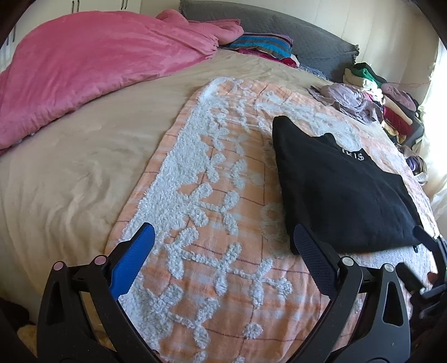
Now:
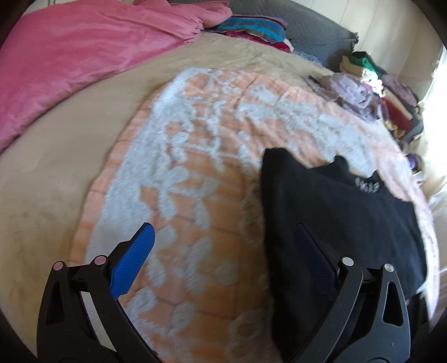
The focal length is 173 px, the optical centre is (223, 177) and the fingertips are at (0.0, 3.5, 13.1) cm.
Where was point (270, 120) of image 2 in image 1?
[277, 112]
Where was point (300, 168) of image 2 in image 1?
[295, 129]
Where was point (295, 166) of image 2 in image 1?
[291, 126]
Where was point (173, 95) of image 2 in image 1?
[210, 94]
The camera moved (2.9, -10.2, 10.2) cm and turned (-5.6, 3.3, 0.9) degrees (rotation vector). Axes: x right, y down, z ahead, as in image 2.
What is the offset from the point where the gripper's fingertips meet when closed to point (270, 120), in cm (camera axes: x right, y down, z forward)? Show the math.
Match in image 1: (277, 112)
Lens distortion: too large to triangulate
Depth by eye ≈ 27.8 cm
Right of the camera ≈ 8.1 cm
Down from the camera ≈ -9.9 cm
Offset = (right, down, depth) − fingertips = (8.1, -9.9, 27.8) − (0.0, 3.5, 13.1) = (8.1, -13.4, 14.7) cm
Between the fingers? no
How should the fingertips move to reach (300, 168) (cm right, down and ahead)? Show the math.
Match in image 1: (295, 129)
Lens distortion: too large to triangulate
Depth by eye ≈ 15.7 cm
Right of the camera ≈ 7.5 cm
Down from the camera ≈ -0.9 cm
Offset = (right, down, depth) − fingertips = (7.5, -0.9, 15.7) − (0.0, 3.5, 13.1) = (7.5, -4.4, 2.6) cm
Between the fingers? no
